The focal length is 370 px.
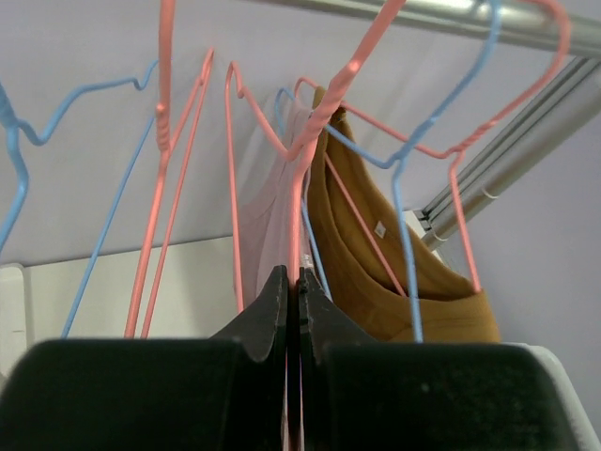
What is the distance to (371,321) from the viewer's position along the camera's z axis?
0.361 m

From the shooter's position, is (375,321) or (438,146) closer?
(375,321)

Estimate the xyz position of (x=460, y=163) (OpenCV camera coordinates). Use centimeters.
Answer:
(34.2, -14.0, 78.6)

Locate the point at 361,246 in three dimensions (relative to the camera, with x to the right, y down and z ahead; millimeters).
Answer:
(59, 18, 367)

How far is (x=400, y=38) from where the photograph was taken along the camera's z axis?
0.426 metres

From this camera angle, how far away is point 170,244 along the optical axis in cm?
62.7

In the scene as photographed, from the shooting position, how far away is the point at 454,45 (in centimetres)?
46.6

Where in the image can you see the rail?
(451, 12)

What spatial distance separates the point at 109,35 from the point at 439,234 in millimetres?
414

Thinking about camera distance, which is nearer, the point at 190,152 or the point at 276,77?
the point at 276,77

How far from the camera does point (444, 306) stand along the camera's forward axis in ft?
0.916

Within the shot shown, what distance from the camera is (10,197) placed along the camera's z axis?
0.413 m

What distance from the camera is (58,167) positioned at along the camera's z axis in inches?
15.85

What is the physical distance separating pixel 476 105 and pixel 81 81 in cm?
56.8

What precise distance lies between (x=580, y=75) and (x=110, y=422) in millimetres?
792

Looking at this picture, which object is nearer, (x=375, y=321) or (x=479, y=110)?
(x=375, y=321)

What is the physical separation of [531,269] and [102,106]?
0.780 meters

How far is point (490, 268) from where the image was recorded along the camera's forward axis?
807mm
